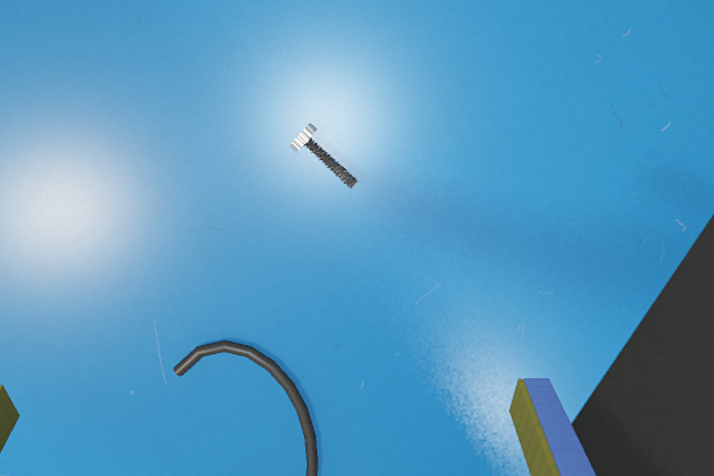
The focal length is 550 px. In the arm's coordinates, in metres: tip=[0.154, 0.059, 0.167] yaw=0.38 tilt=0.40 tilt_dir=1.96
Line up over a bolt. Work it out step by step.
Bolt: at (323, 155)
Going straight down, the gripper lands at: (295, 238)
Error right in the picture ≈ 0.015 m
Error up in the picture ≈ 0.040 m
Picture right, in the arm's axes = (cos(yaw), sin(yaw)) = (cos(0.38), sin(0.38)) = (0.929, 0.371)
Picture up, in the arm's axes = (-sin(yaw), cos(yaw)) = (-0.371, 0.929)
Move = error right × picture right + error up × picture up = 0.015 × (0.929, 0.371) + 0.040 × (-0.371, 0.929) = (-0.001, 0.043) m
Target = tip + move = (0.154, 0.059) + (-0.001, 0.043) = (0.153, 0.102) m
Distance to move = √((-0.001)² + 0.043²) = 0.043 m
Already lined up (within 0.02 m)? 0.043 ≥ 0.02, so no
